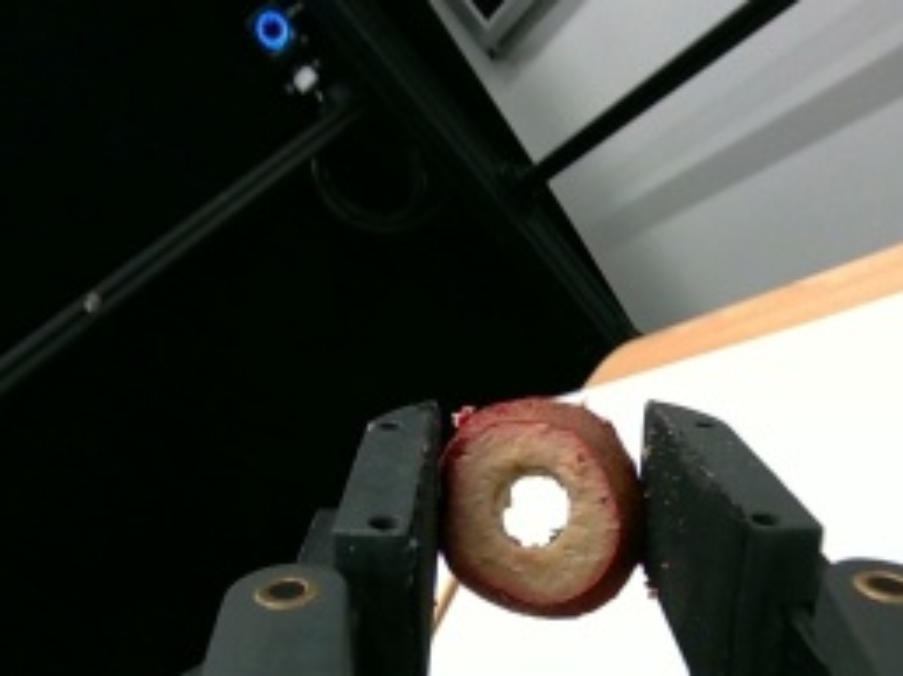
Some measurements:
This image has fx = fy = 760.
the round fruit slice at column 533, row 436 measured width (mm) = 23
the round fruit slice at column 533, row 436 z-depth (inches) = 3
